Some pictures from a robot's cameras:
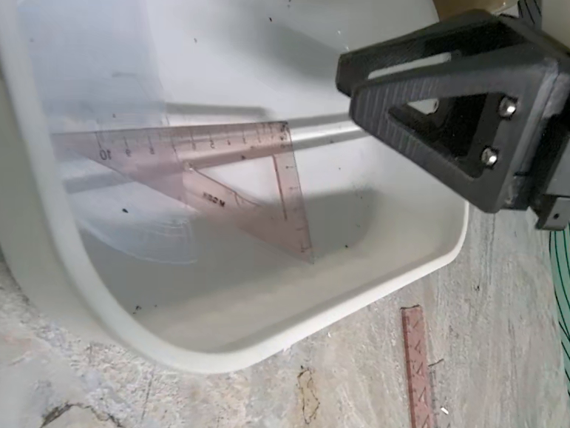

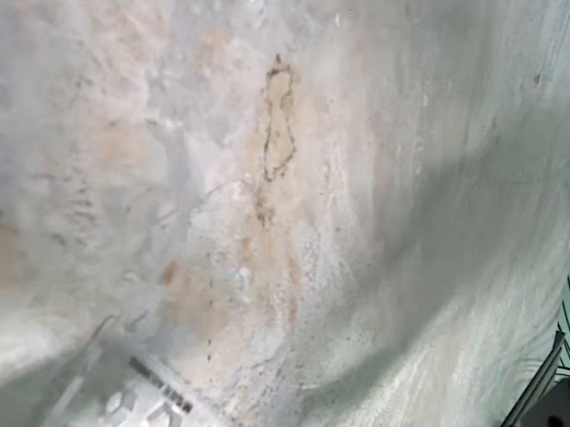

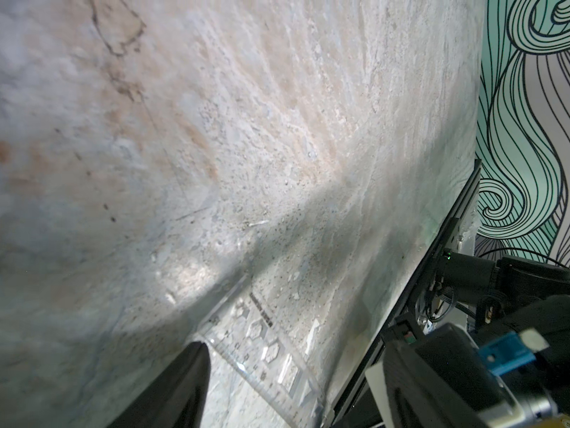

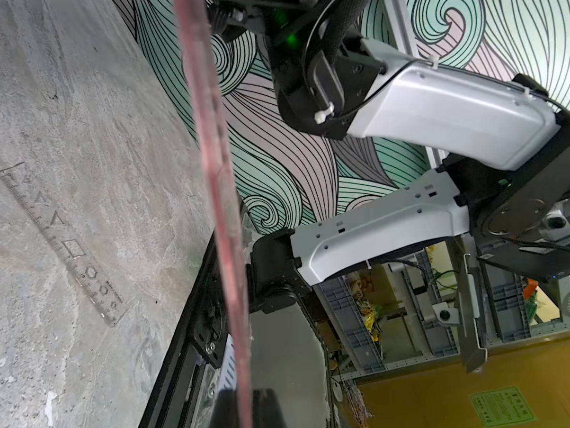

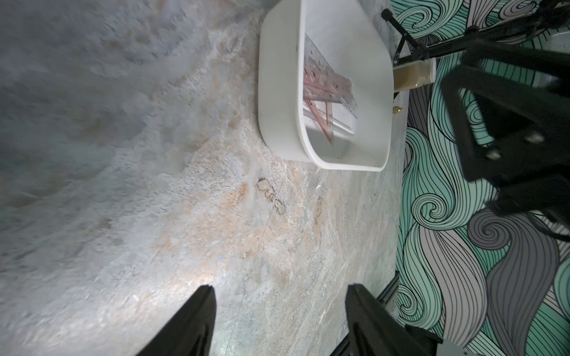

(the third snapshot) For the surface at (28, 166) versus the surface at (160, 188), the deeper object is the surface at (160, 188).
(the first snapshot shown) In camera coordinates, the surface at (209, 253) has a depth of 23 centimetres.
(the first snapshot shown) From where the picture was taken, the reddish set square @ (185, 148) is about 23 centimetres away.
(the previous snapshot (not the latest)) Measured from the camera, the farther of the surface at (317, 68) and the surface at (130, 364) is the surface at (130, 364).
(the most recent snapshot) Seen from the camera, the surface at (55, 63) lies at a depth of 10 centimetres.
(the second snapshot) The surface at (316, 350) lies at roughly 17 centimetres from the camera.
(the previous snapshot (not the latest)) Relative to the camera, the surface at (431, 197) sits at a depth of 39 centimetres.
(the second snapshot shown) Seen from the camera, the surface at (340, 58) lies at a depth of 15 centimetres.
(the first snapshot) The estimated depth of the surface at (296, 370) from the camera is 26 centimetres.
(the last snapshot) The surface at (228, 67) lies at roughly 18 centimetres from the camera.
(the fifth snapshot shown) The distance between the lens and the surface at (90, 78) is 11 centimetres.
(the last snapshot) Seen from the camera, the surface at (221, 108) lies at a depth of 17 centimetres.
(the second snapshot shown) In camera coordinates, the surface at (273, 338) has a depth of 15 centimetres.
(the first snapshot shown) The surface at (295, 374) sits 26 centimetres from the camera.
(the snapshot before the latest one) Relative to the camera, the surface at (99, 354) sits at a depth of 27 centimetres.
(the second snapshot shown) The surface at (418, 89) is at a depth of 20 centimetres.
